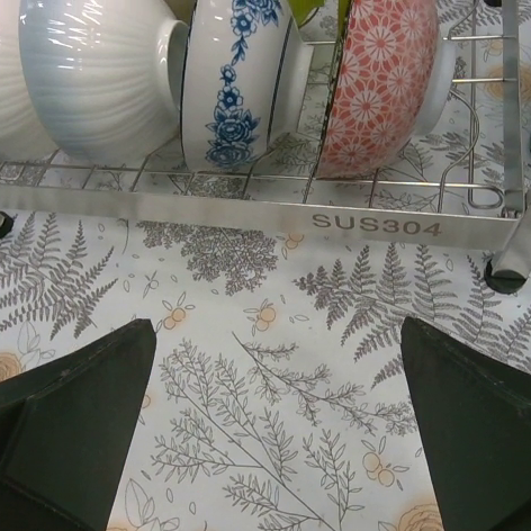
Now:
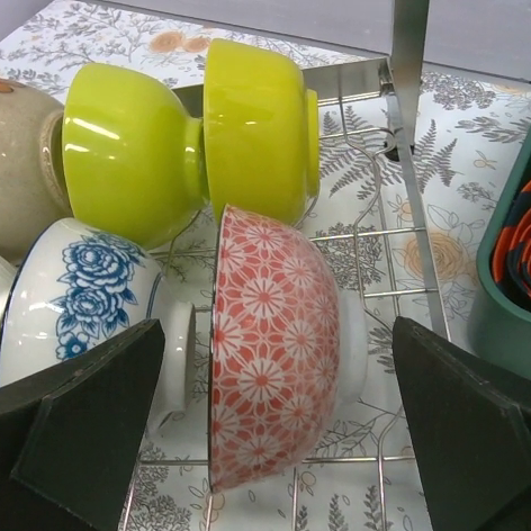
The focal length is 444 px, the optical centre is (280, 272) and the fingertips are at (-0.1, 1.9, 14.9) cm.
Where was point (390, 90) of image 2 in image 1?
out of view
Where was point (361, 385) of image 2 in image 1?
[437, 116]
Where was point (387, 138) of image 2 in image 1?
out of view
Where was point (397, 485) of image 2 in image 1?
[446, 239]
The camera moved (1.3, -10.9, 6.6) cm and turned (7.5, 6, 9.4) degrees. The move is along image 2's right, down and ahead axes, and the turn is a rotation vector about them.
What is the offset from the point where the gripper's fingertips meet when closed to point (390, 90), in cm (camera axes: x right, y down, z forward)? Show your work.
Match in image 1: out of view, so can't triangulate
Depth by eye ≈ 29.8 cm
Right of the camera = (x − centre x) × depth / focal length = (390 − 280) × 29.8 / 444 = 7.4 cm
Down from the camera = (y − centre y) × depth / focal length = (90 − 272) × 29.8 / 444 = -12.2 cm
Offset = (right, down, depth) − fingertips = (7.4, -12.2, 29.8) − (-0.1, 1.9, 14.9) = (7.5, -14.1, 14.9) cm
Between the fingers? no
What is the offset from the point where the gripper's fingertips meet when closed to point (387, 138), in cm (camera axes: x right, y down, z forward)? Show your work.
Match in image 1: out of view, so can't triangulate
Depth by eye ≈ 34.9 cm
Right of the camera = (x − centre x) × depth / focal length = (387 − 280) × 34.9 / 444 = 8.4 cm
Down from the camera = (y − centre y) × depth / focal length = (138 − 272) × 34.9 / 444 = -10.5 cm
Offset = (right, down, depth) − fingertips = (8.4, -10.5, 34.9) − (-0.1, 1.9, 14.9) = (8.5, -12.4, 20.0) cm
Between the fingers? no
